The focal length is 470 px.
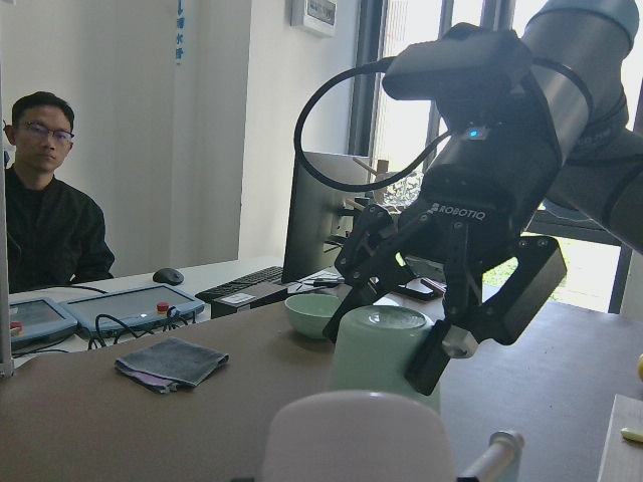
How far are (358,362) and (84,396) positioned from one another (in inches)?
19.32

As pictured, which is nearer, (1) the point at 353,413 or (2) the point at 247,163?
(1) the point at 353,413

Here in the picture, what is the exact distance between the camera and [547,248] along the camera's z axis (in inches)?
10.58

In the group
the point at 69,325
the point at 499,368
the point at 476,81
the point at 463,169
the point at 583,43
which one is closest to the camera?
the point at 476,81

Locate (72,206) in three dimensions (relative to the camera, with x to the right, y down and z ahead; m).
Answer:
(-0.877, -0.132, 1.644)

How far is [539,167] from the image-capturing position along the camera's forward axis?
29.0 cm

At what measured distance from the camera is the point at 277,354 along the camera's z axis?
789mm

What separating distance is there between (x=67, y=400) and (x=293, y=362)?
327 millimetres

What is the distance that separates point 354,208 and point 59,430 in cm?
93.8

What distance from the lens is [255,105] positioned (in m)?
2.540

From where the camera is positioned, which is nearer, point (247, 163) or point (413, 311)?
point (413, 311)

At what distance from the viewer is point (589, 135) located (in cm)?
36.9

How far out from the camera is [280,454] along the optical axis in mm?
129

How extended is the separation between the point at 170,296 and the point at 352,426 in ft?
4.037

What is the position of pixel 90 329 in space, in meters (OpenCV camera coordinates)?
(-0.504, 0.188, 1.018)

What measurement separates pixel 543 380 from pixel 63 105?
165.1 cm

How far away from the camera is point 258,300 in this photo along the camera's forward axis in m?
1.202

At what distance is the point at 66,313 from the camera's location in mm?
1082

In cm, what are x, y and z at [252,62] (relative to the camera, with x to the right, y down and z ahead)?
(-36.5, -95.6, 246.5)

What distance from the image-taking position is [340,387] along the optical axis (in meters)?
0.286

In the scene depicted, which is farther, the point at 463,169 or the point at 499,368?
the point at 499,368

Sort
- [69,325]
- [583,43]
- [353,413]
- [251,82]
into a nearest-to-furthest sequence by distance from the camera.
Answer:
[353,413]
[583,43]
[69,325]
[251,82]

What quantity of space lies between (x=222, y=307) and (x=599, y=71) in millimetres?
969
